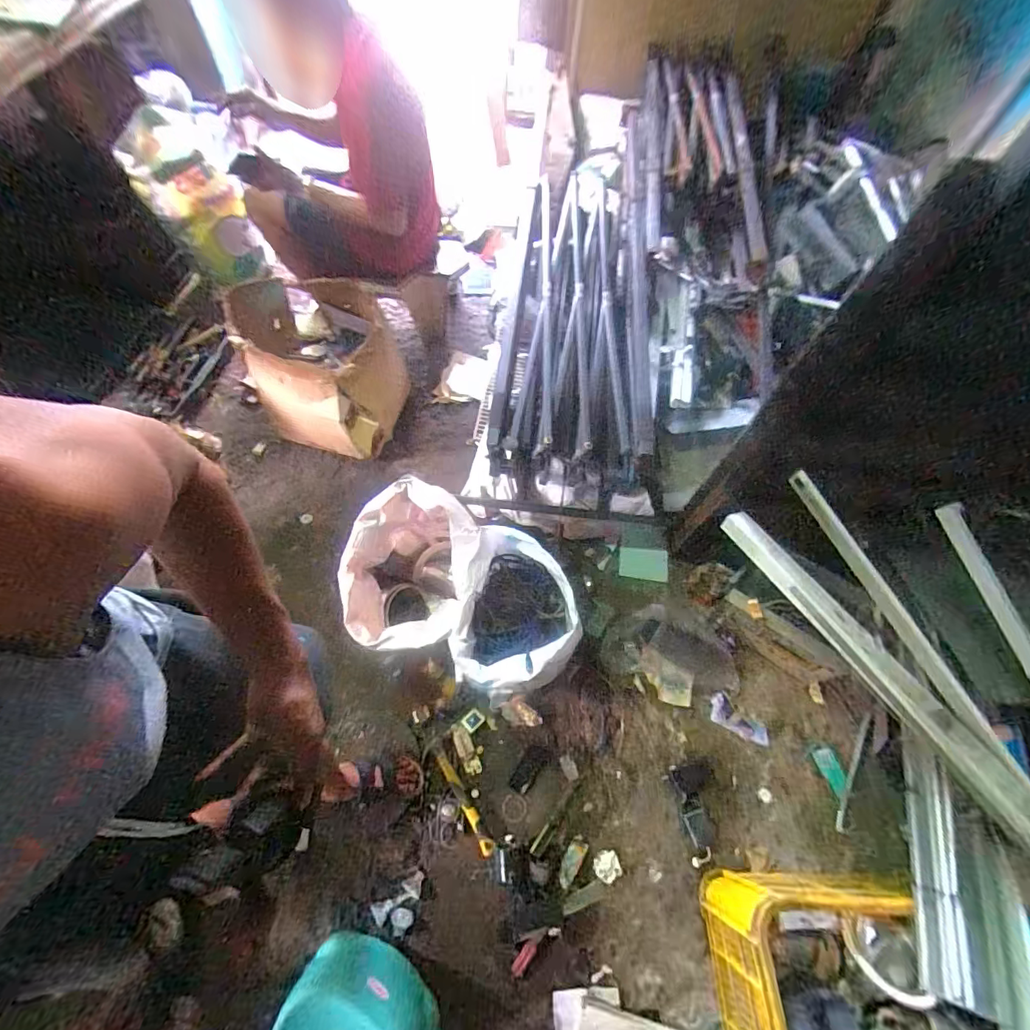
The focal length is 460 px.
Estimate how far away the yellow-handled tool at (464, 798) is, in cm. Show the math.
Opposite edges: (436, 748), (491, 857)
Real size parallel to the image plane: about 29.1 cm
Size in pixels = sqrt((491 - 436)^2 + (857 - 748)^2) = 122 px
Distance = focal length * real size / size in pixels = 460 * 29.1 / 122 = 109.7 cm
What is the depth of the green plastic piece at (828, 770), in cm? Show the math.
Opposite edges: (815, 747), (841, 797)
Real size parallel to the image plane: about 13.6 cm
Size in pixels = sqrt((841 - 815)^2 + (797 - 747)^2) = 56 px
Distance = focal length * real size / size in pixels = 460 * 13.6 / 56 = 111.7 cm
